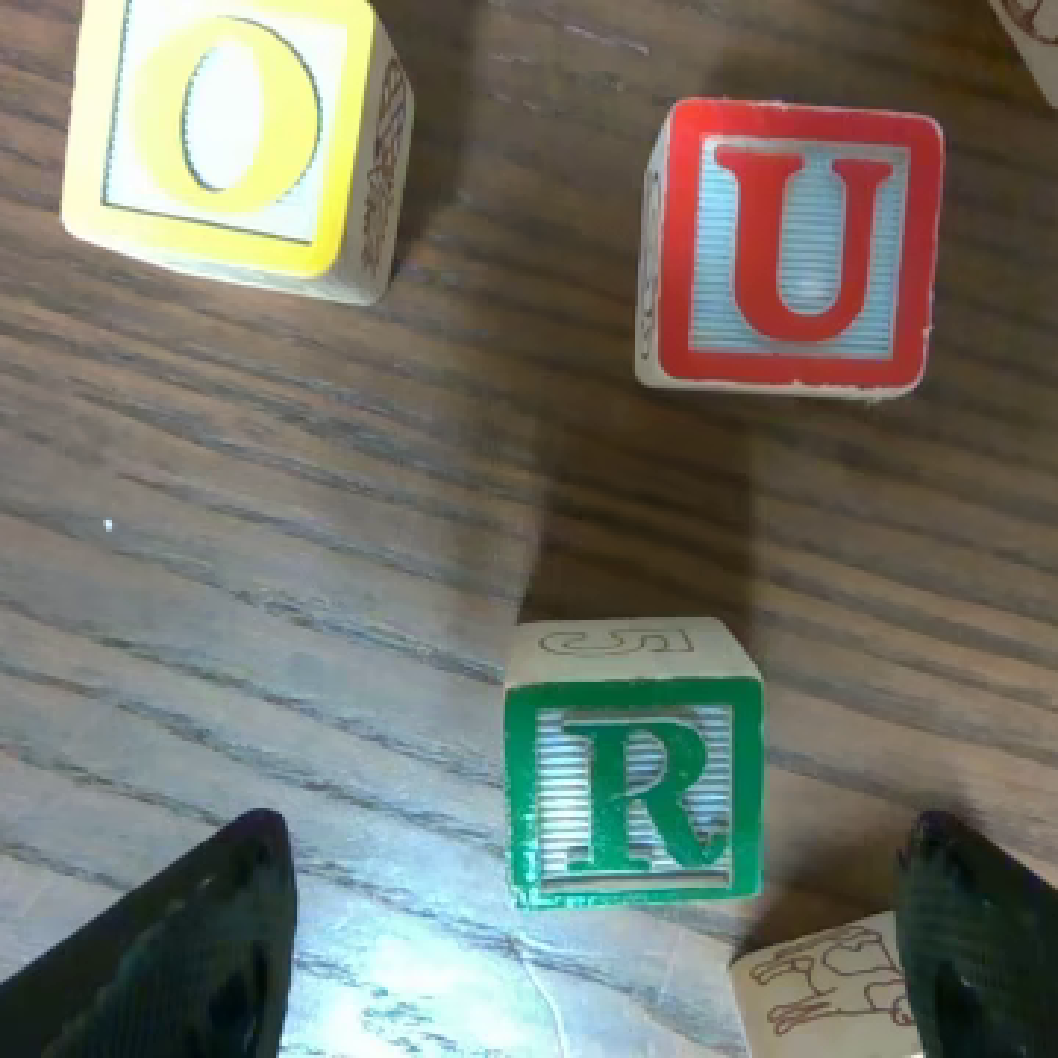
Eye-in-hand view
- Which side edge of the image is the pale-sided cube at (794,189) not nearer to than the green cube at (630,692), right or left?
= left
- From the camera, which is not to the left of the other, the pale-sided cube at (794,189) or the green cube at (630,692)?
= the pale-sided cube
